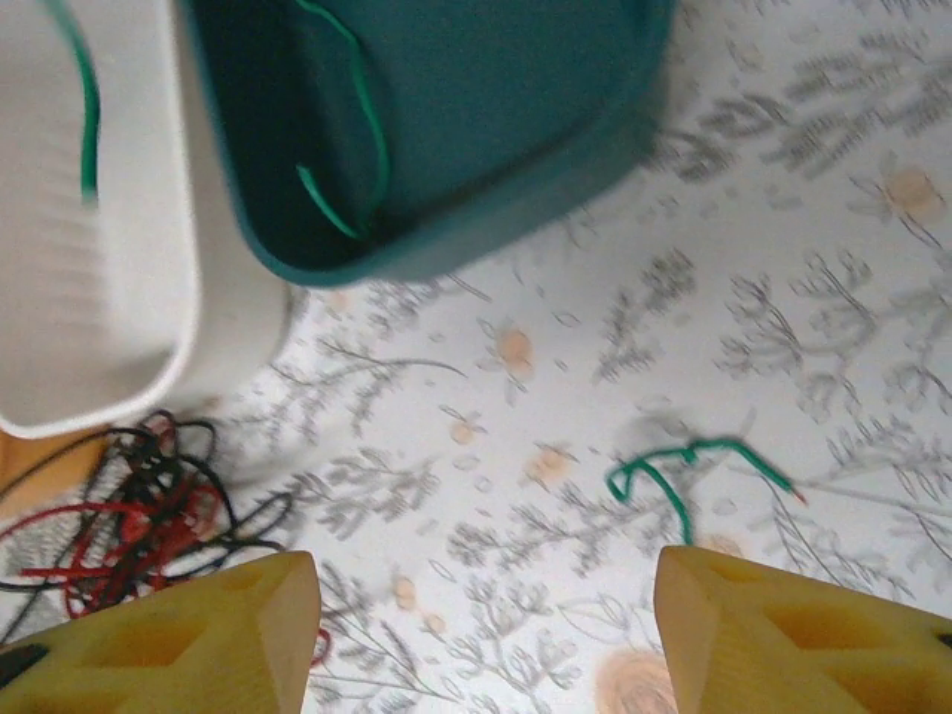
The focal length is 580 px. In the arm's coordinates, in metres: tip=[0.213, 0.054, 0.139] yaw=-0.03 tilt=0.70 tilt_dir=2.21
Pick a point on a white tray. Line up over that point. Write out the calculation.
White tray: at (89, 298)
Spot straight below the gripper: (651, 483)
Error right in the picture ≈ -0.316 m
Error up in the picture ≈ 0.096 m
Picture right, in the arm's axes = (cos(yaw), sin(yaw)) = (cos(-0.03), sin(-0.03)) = (1.000, -0.030)
Picture up, in the arm's axes = (-sin(yaw), cos(yaw)) = (0.030, 1.000)
Move = error right · picture right + error up · picture up = -0.316 · (1.000, -0.030) + 0.096 · (0.030, 1.000) = (-0.313, 0.105) m
New position = tip + move = (0.213, 0.054) + (-0.313, 0.105) = (-0.100, 0.159) m
Distance to move = √((-0.313)² + 0.105²) = 0.330 m
Lined up before the move (within 0.02 m)? 0.330 ≥ 0.02, so no
